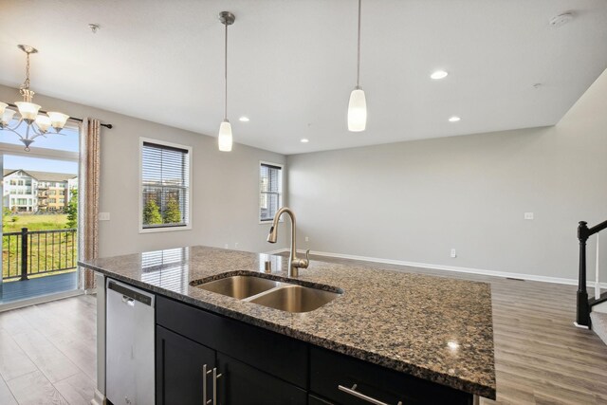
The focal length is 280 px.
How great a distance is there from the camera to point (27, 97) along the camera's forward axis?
266cm

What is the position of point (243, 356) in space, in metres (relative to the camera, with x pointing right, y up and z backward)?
(-0.24, -0.61, -1.12)

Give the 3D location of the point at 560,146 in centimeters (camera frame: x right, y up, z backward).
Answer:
(428, 93, -474)

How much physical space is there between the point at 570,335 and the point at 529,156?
10.7ft

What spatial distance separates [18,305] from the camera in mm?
3551

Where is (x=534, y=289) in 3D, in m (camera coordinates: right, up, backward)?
(3.57, -1.35, -4.39)

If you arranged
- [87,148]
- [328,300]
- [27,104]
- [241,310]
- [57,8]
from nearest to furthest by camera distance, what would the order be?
[241,310] → [328,300] → [57,8] → [27,104] → [87,148]

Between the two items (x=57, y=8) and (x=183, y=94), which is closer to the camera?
(x=57, y=8)

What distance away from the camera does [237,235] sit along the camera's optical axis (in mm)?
6363

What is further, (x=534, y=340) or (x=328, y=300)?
(x=534, y=340)

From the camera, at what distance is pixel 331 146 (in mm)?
6664

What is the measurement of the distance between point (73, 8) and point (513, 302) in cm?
556

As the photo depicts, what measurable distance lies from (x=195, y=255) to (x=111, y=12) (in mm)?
1895

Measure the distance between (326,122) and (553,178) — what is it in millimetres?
3945

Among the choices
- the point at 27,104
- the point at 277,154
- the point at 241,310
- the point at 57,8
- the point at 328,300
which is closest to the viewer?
the point at 241,310

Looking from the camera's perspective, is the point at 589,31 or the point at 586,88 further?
the point at 586,88

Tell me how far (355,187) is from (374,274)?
512 cm

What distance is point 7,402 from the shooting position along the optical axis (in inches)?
75.8

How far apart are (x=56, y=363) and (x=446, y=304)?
120 inches

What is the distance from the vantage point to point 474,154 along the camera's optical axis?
5418mm

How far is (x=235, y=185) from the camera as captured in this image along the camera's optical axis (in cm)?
630

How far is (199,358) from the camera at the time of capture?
50.5 inches

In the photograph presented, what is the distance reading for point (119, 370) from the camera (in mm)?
1720
